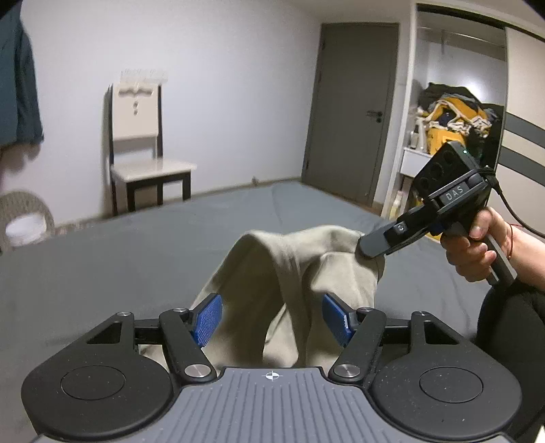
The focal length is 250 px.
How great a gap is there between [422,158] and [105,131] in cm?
218.8

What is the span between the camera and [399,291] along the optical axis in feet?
1.377

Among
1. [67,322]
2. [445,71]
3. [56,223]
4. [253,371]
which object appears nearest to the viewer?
[253,371]

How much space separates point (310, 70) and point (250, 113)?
1013 mm

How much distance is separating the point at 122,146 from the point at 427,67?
2619mm

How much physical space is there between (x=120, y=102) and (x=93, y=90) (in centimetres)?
20.7

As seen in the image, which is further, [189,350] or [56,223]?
[56,223]

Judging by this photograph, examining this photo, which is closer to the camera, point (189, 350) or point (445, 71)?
point (189, 350)

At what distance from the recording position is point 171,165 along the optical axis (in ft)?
4.458

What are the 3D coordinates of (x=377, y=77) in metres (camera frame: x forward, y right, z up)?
(1.980, 1.047, 1.545)

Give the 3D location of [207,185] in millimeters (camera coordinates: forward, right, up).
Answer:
(1996, -507, 405)

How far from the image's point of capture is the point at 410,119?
5.306ft

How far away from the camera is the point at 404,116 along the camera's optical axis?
1.575m

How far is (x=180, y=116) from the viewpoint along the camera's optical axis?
1575 mm

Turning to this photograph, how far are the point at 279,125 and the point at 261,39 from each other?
879mm

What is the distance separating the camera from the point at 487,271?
0.685 ft

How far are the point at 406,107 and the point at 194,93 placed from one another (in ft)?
5.158

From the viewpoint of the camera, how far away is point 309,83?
239.5 centimetres

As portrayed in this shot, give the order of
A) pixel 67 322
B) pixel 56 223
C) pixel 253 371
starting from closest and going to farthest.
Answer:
pixel 253 371
pixel 67 322
pixel 56 223

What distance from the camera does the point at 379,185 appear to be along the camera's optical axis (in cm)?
232.4

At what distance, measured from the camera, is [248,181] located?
7.585 feet

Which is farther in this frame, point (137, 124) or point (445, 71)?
point (445, 71)

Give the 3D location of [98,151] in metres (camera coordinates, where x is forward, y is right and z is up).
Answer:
(1.247, -1.058, 0.518)
